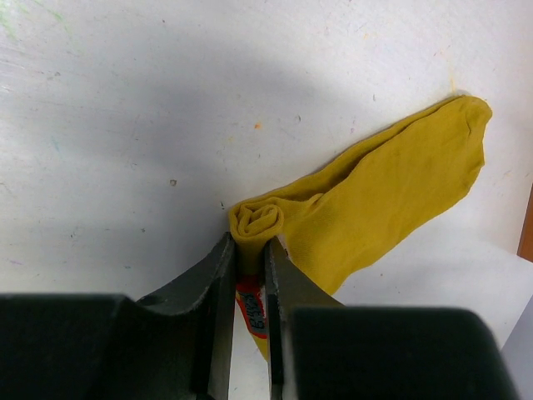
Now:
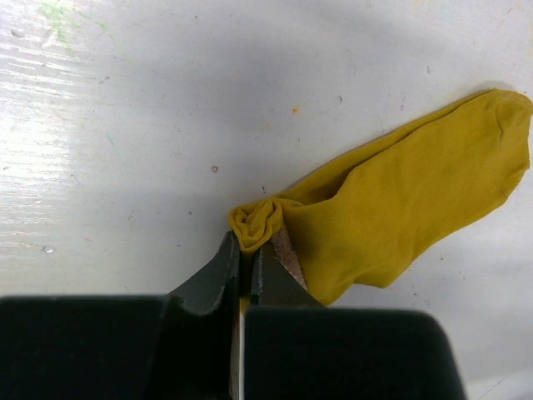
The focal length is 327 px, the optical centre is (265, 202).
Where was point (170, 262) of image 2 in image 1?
[116, 287]
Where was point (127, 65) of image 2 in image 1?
[83, 62]
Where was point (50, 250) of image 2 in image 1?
out of view
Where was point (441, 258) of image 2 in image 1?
[381, 274]
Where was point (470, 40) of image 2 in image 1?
[406, 75]
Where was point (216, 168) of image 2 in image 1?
[174, 182]
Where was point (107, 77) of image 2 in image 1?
[57, 74]
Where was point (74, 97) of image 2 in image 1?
[14, 92]
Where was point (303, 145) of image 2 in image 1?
[263, 161]
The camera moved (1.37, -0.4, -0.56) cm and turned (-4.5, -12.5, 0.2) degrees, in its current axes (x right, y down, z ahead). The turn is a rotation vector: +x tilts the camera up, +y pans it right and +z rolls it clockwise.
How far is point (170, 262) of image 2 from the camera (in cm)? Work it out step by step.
Match in image 1: (116, 287)
Lens distortion: small
Corrected for the turn = (116, 287) rotated by (4.5, 12.5, -0.2) degrees = (197, 255)
Shift in x = 197 - 170 = 27 px
Pixels from centre = 197 - 265 = -68 px
Depth = (focal length * move right - pixels from centre * move ahead) / shift = (327 * 1.37 - (-68) * (-0.56)) / 27 = (447.99 - 38.08) / 27 = 409.91 / 27 = 15.2 cm
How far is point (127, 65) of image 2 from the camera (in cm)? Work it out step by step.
Match in image 1: (83, 62)
Lens distortion: small
Corrected for the turn = (83, 62) rotated by (4.5, 12.5, -0.2) degrees = (162, 45)
Shift in x = 162 - 127 = 35 px
Pixels from centre = 162 - 265 = -103 px
Depth = (focal length * move right - pixels from centre * move ahead) / shift = (327 * 1.37 - (-103) * (-0.56)) / 35 = (447.99 - 57.68) / 35 = 390.31 / 35 = 11.2 cm
